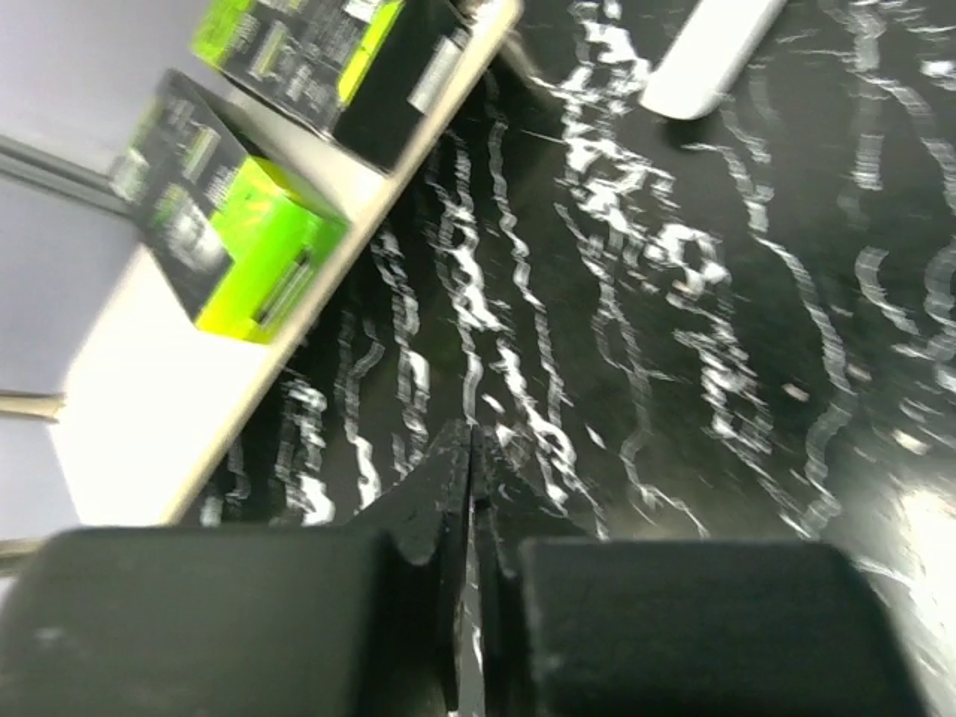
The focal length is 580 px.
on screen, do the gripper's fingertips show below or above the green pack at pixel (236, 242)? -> Below.
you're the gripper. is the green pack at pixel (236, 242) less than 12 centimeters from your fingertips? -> No.
